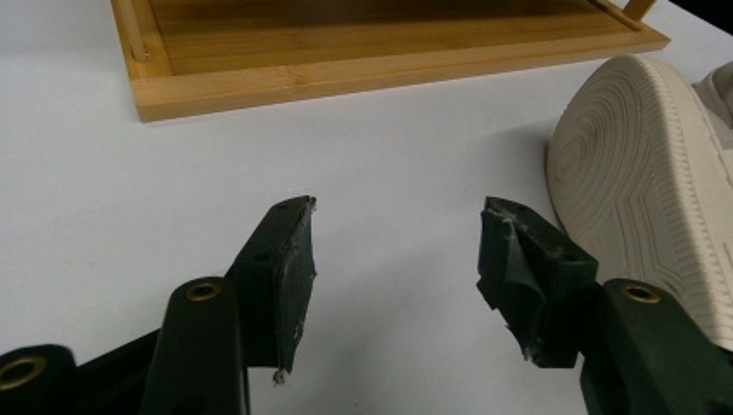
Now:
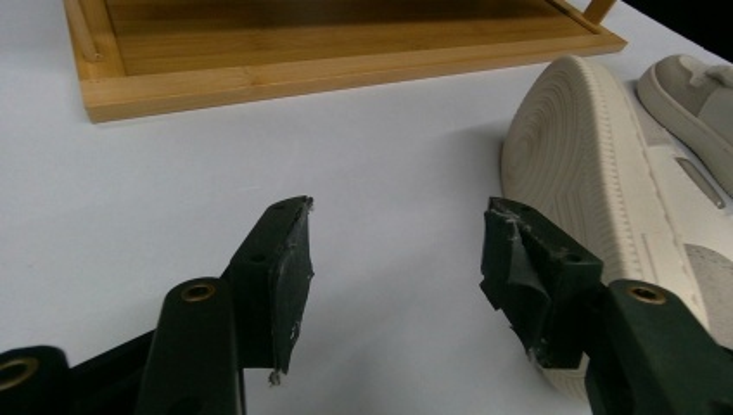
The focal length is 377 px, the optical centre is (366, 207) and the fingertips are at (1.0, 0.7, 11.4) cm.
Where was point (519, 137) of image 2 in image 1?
[569, 139]
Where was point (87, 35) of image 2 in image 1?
[137, 35]
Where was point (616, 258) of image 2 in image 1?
[695, 268]
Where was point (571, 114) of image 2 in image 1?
[634, 116]
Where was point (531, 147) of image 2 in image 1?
[584, 150]
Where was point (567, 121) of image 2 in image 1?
[629, 123]
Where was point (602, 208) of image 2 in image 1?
[675, 215]
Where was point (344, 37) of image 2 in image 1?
[382, 35]
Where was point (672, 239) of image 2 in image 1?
out of view
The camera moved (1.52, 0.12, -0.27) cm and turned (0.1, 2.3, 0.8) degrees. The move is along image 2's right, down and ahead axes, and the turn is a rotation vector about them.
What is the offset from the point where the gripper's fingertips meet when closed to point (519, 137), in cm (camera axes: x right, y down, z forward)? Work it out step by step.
Match in image 1: (569, 139)
Lens distortion: small
With the camera's turn undone = (569, 139) rotated by (-0.1, -2.3, -0.8) degrees = (549, 138)
Disparity in x = 549 - 519 = 30 px
Pixels from centre = 549 - 366 = 183 px
Depth = (focal length * move right - pixels from centre * move ahead) / disparity = (377 * 1.52 - 183 * (-0.27)) / 30 = (573.04 - (-49.41)) / 30 = 622.45 / 30 = 20.7 cm
Right of the camera = (x - centre x) * depth / focal length = (519 - 366) * 20.7 / 377 = 8.4 cm
Down from the camera = (y - centre y) * depth / focal length = (137 - 207) * 20.7 / 377 = -3.8 cm
From the fingertips = (right, down, depth) - fingertips = (8.4, -3.8, 20.7) - (1.0, 0.7, 11.4) = (7.4, -4.5, 9.3) cm
Between the fingers? no
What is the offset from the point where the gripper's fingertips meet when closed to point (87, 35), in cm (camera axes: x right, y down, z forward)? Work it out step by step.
Match in image 1: (137, 35)
Lens distortion: small
With the camera's turn undone = (137, 35) rotated by (-0.1, -2.3, -0.8) degrees = (113, 35)
Disparity in x = 113 - 87 = 26 px
Pixels from centre = 113 - 366 = -253 px
Depth = (focal length * move right - pixels from centre * move ahead) / disparity = (377 * 1.52 - (-253) * (-0.27)) / 26 = (573.04 - 68.31) / 26 = 504.73 / 26 = 19.4 cm
Right of the camera ≈ -14.6 cm
Down from the camera ≈ -9.0 cm
From the fingertips = (right, down, depth) - fingertips = (-14.6, -9.0, 19.4) - (1.0, 0.7, 11.4) = (-15.6, -9.7, 8.0) cm
Between the fingers? no
